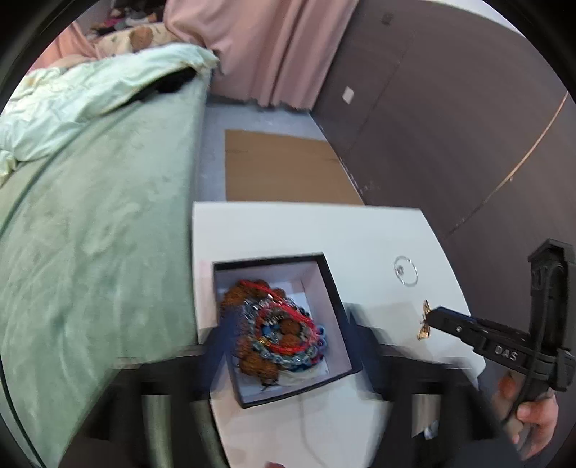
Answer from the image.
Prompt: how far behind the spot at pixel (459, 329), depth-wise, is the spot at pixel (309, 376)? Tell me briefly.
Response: 1.7 in, approximately.

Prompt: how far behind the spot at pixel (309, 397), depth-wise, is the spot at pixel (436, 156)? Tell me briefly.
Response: 18.5 in, approximately.

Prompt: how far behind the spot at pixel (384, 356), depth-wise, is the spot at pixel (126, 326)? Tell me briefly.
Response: 3.8 in, approximately.

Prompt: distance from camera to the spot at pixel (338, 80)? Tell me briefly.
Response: Looks like 44.9 in.

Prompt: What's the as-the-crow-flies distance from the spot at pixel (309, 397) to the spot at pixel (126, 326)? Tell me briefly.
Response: About 7.8 in.

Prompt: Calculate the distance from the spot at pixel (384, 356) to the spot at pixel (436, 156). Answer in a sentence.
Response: I'd say 34.7 in.

